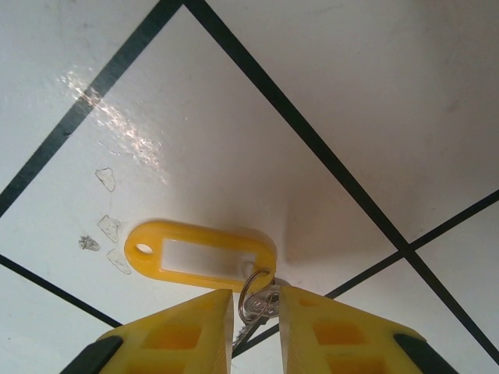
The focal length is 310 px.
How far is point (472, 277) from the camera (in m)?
0.110
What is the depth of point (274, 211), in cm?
9.4
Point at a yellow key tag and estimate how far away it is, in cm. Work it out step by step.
Pixel: (175, 252)
Edge pixels: (125, 243), (275, 269)
Size in pixels = √((275 - 125)² + (269 - 243)²) = 152 px
Real size ≈ 4.9 cm
Depth = focal length × real size / size in pixels = 310 × 4.9 / 152 = 10.0 cm
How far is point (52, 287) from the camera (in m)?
0.107
